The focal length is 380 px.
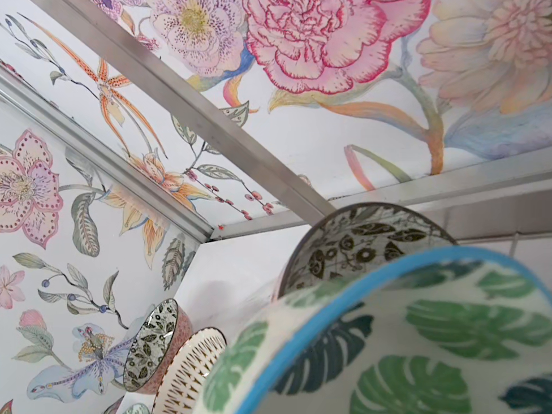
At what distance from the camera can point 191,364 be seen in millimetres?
376

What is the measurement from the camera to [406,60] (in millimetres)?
320

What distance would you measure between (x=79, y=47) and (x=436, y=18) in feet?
1.255

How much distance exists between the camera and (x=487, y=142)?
349 millimetres

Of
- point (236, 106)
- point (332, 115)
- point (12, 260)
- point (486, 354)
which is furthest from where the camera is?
point (12, 260)

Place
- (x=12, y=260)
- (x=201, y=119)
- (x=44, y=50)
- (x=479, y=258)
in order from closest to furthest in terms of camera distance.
(x=479, y=258)
(x=201, y=119)
(x=44, y=50)
(x=12, y=260)

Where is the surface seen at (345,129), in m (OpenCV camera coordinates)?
(0.060, -0.069, 0.394)

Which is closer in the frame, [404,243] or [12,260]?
[404,243]

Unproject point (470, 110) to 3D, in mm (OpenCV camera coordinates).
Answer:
(138, -66, 333)

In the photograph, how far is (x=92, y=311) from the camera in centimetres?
58.9

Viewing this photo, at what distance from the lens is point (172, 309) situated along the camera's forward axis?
484 mm

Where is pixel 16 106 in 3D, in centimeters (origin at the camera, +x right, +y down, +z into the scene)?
(-42.0, -15.7, 54.6)

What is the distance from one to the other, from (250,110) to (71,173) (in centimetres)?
36.7

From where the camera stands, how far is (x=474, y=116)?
33.6cm

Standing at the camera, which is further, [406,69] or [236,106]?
[236,106]

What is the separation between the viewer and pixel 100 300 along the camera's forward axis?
1.968 ft

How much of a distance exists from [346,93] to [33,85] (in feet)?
1.588

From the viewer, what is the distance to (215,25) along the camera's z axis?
35.3 centimetres

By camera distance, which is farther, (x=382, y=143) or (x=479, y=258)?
(x=382, y=143)

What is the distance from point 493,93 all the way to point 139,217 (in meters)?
0.535

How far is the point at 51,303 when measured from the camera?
0.549 metres

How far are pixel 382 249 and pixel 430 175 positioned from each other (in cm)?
19.8

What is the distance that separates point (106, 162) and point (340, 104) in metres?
0.417
